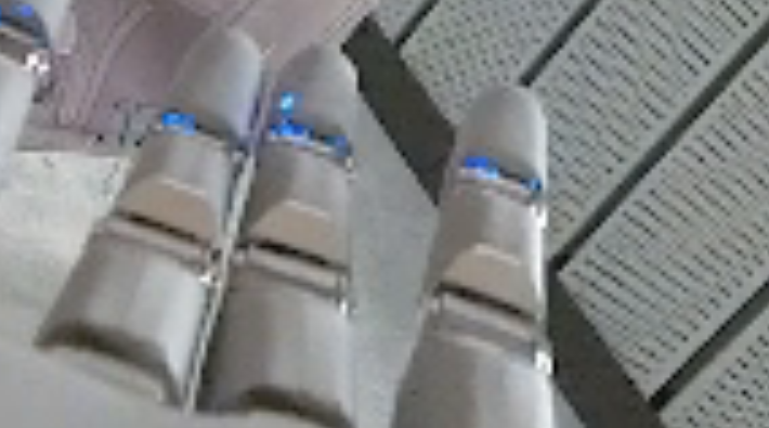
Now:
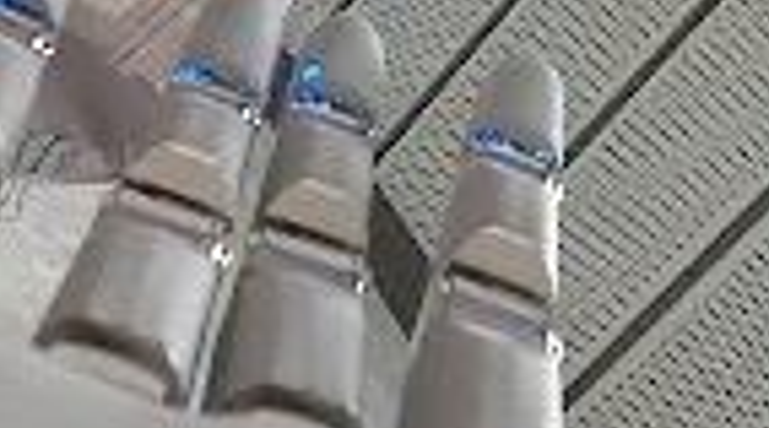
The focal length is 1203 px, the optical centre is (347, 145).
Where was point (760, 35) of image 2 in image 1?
out of view
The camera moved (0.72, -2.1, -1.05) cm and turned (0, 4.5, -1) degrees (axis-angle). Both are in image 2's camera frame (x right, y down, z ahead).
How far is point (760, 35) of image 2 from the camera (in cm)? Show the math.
Same point in image 1: out of view, so can't triangulate
Depth by eye ≈ 133.3 cm
